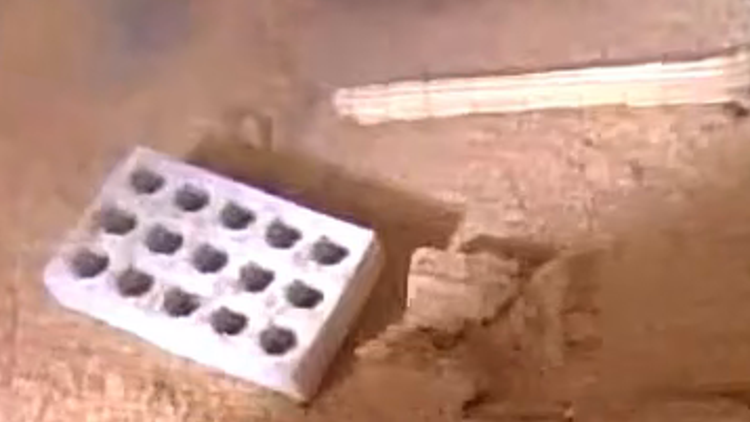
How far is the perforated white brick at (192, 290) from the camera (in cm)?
121.0
